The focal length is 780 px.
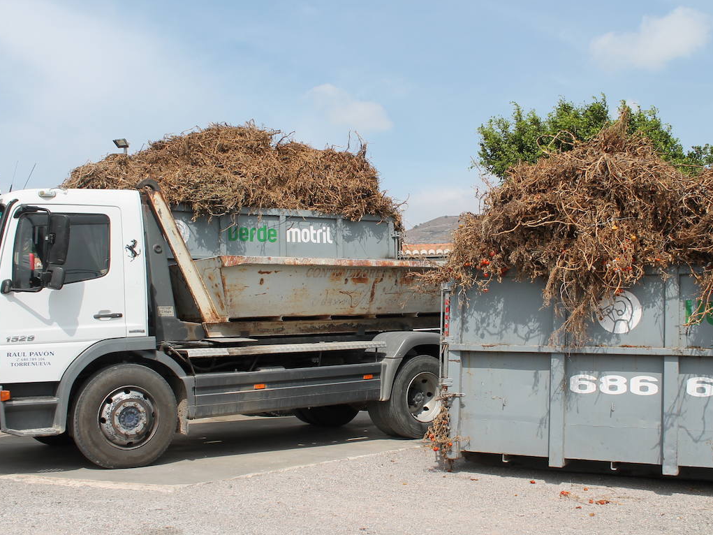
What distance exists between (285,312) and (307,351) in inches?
19.9

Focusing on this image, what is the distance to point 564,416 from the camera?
21.3ft

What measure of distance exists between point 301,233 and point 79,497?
3.87 m

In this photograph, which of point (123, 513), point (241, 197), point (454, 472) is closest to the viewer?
point (123, 513)

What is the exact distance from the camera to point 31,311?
7.26 meters

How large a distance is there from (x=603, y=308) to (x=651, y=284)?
42 cm

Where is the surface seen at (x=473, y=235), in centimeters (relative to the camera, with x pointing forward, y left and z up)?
(685, -102, 28)

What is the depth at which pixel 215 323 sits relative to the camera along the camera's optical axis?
8241 millimetres

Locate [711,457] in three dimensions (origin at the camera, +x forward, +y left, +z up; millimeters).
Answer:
(5997, -2772, -1479)

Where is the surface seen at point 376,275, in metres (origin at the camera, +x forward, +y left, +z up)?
(9.20, -0.23, -0.09)

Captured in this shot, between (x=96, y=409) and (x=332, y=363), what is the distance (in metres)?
2.78

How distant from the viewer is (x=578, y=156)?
658cm

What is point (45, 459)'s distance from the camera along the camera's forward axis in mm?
8308

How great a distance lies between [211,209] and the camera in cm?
861

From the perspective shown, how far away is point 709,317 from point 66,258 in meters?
5.62

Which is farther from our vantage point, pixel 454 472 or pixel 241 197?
pixel 241 197

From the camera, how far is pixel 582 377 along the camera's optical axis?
6448mm

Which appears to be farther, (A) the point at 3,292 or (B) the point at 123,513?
(A) the point at 3,292

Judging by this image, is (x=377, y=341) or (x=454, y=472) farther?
(x=377, y=341)

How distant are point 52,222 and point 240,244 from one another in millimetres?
2184

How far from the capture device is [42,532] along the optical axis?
209 inches

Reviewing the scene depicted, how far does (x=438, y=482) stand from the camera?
676cm

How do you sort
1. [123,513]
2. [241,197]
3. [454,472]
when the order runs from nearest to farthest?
[123,513], [454,472], [241,197]
